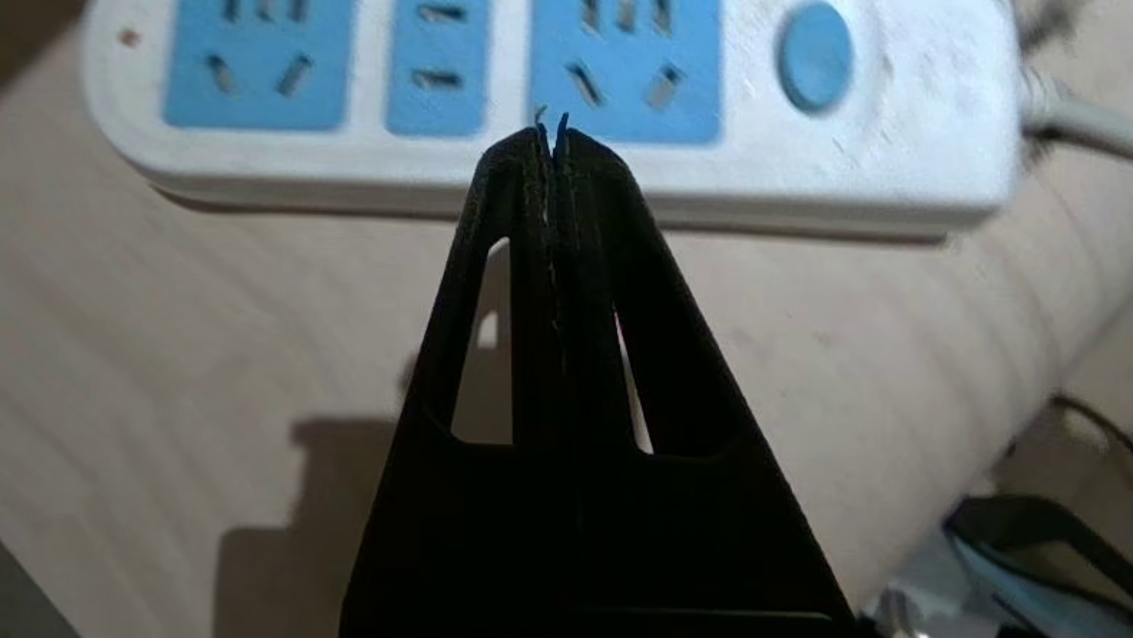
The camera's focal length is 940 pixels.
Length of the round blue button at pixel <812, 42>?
Around 22 mm long.
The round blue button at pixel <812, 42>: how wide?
roughly 14 mm
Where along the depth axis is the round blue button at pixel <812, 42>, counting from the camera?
174 mm from the camera.
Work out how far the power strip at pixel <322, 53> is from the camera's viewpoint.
Looks like 188 mm.
